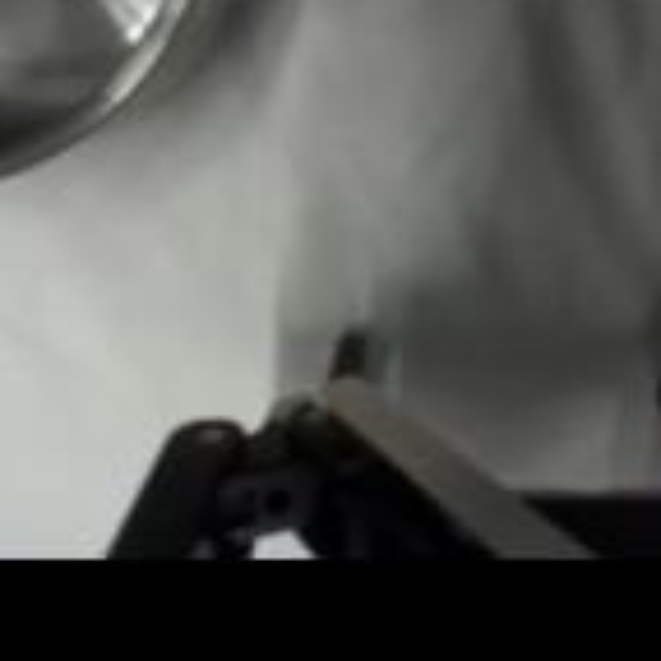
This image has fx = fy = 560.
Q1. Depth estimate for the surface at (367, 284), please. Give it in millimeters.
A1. Roughly 150 millimetres from the viewpoint.

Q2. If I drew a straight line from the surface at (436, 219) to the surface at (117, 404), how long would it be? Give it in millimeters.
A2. Straight line: 107 millimetres.

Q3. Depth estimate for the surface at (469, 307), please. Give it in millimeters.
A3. That's 147 millimetres.

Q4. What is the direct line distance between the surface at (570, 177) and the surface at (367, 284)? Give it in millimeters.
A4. Roughly 59 millimetres in a straight line.

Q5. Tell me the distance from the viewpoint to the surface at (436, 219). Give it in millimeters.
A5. It's about 141 millimetres away.

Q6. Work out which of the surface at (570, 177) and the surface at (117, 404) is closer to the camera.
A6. The surface at (570, 177) is the nearer one.

